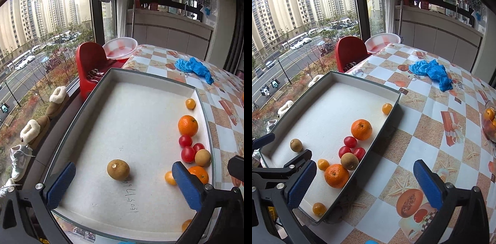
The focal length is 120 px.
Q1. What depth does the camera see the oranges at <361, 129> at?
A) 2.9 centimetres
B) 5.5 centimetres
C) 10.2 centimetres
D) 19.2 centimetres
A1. D)

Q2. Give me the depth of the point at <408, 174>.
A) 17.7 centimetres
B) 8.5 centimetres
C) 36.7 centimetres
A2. A)

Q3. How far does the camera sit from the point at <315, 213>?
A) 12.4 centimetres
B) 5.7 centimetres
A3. A)

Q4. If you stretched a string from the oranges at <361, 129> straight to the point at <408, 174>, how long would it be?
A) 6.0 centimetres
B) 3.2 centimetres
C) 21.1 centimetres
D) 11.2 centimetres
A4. D)

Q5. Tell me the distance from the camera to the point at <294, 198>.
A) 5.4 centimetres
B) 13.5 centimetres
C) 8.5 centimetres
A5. A)

